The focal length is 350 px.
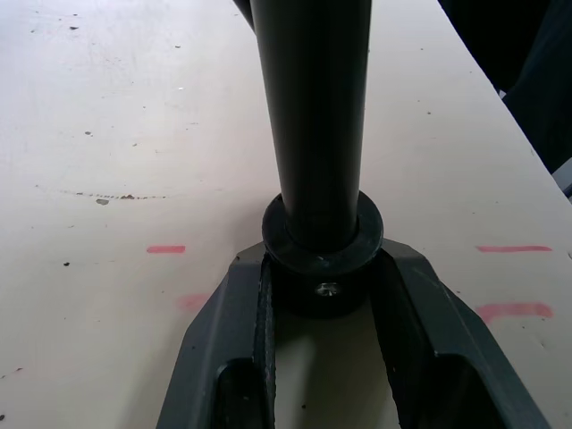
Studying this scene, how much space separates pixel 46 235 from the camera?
0.343ft

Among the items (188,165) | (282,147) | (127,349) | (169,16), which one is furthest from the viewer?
(169,16)

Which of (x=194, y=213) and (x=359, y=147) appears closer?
(x=359, y=147)

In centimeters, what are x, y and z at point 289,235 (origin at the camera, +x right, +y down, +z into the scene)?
(0.1, 0.4, 8.0)

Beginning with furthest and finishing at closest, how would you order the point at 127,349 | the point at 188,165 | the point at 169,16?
the point at 169,16 > the point at 188,165 > the point at 127,349

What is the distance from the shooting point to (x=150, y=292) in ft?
0.310

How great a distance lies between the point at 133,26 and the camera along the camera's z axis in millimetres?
176

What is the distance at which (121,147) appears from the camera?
12.8 centimetres

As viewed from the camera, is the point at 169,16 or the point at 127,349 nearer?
the point at 127,349

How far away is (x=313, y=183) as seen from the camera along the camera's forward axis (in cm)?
6.5

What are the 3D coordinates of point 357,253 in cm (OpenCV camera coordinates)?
(1.5, 0.8, 7.6)

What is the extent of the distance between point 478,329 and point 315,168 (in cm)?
4.1

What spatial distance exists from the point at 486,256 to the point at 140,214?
0.105m

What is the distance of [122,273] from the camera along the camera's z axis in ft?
0.321

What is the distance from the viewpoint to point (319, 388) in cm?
8.1

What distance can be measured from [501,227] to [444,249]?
23mm

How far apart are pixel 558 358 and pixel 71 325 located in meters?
0.122

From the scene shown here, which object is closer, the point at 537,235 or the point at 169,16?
the point at 537,235

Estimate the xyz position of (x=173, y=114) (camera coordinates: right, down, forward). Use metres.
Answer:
(-0.045, -0.041, 0.140)

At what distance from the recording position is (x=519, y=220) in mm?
112

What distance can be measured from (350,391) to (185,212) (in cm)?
6.9

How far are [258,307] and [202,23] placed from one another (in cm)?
16.7

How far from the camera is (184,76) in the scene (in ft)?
0.508
